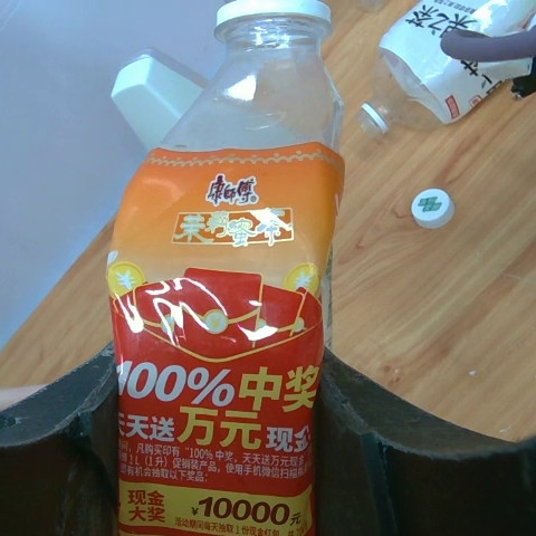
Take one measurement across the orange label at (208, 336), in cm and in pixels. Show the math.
Physical span ~ 4.2 cm
Edge pixels: (114, 329), (323, 346)
Apparent span = sqrt((323 - 114)**2 + (346 - 329)**2) = 210 px
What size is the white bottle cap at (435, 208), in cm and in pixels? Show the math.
Physical span ~ 3.1 cm
Edge pixels: (411, 208), (453, 208)
Apparent span = 453 - 411 = 42 px
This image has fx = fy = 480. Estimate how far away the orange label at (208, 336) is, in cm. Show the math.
Distance = focal length * physical span / apparent span = 480 * 4.2 / 210 = 9.6 cm
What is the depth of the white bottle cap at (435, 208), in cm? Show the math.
Distance = focal length * physical span / apparent span = 480 * 3.1 / 42 = 35.4 cm
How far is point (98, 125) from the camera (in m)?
0.611
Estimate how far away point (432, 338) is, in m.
0.344
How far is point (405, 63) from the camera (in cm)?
36.9
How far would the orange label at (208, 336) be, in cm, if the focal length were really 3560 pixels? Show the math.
Distance = focal length * physical span / apparent span = 3560 * 4.2 / 210 = 71.2 cm
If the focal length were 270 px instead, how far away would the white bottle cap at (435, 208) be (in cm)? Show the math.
Distance = focal length * physical span / apparent span = 270 * 3.1 / 42 = 19.9 cm
